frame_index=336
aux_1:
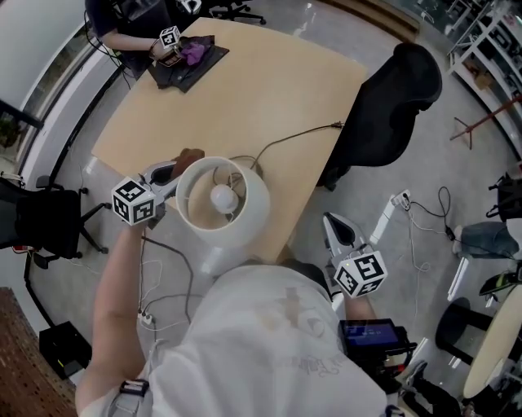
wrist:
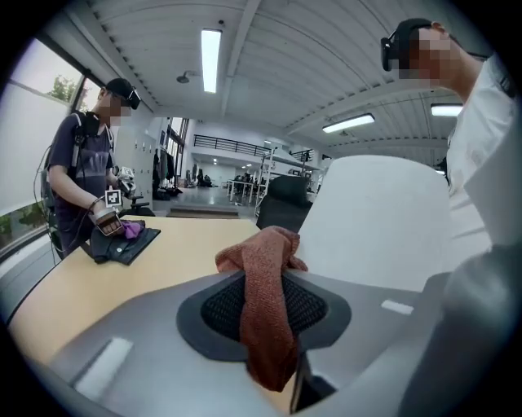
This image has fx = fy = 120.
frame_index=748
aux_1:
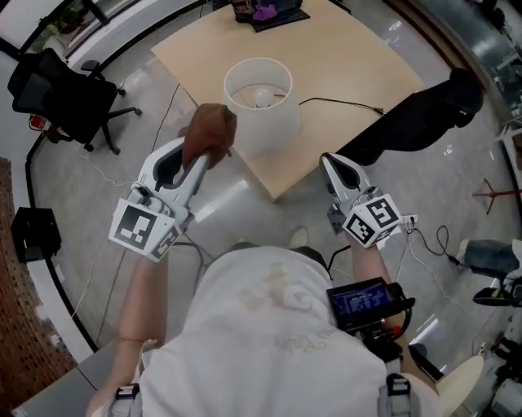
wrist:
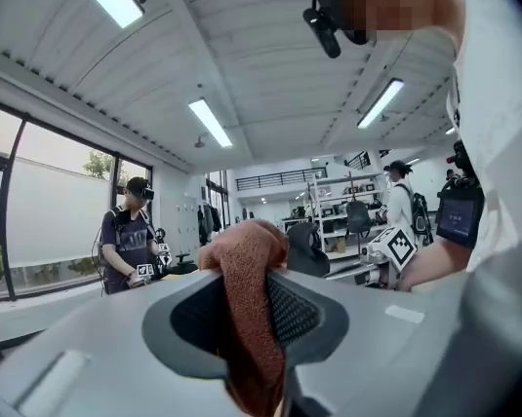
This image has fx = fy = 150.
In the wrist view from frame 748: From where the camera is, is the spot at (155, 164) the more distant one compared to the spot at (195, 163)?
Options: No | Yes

No

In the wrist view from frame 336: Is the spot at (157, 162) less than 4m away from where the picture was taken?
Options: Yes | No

Yes

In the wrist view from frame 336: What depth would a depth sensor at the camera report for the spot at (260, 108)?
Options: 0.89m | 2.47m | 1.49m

2.47m

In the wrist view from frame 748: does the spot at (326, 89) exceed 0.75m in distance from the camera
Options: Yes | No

Yes

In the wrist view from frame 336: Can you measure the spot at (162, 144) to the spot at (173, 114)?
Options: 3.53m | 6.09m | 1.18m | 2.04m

1.18m

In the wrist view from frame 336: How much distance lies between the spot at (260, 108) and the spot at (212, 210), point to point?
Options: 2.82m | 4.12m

2.82m

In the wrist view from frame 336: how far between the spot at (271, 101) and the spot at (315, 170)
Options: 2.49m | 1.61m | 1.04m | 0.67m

2.49m

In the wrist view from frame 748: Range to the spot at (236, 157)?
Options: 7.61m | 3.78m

3.78m

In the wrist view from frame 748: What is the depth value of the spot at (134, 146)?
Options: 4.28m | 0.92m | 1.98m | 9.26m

1.98m

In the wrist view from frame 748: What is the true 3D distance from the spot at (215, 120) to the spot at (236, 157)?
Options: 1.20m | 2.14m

2.14m

